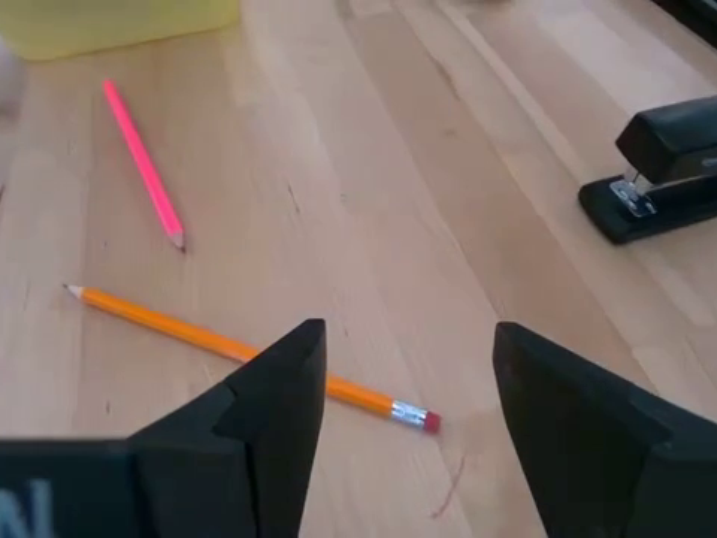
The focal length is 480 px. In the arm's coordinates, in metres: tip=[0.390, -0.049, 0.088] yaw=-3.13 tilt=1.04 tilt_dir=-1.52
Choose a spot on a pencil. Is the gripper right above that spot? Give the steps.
Pencil: pixel (402, 411)
Where the gripper would land: (406, 470)
Gap right in the image ≈ -0.001 m
Gap up in the image ≈ 0.022 m
Image right, in the arm's axes = (cos(yaw), sin(yaw)) = (cos(-3.13), sin(-3.13)) = (-1.000, -0.012)
Image up, in the arm's axes = (-sin(yaw), cos(yaw)) = (0.012, -1.000)
Move = gap right * image right + gap up * image up = -0.001 * (-1.000, -0.012) + 0.022 * (0.012, -1.000) = (0.001, -0.022) m
New position = tip + move = (0.390, -0.049) + (0.001, -0.022) = (0.391, -0.071) m
Length of the move = sqrt(0.001^2 + (-0.022)^2) = 0.022 m
Lined up (within 0.02 m)? 0.022 >= 0.02, so no
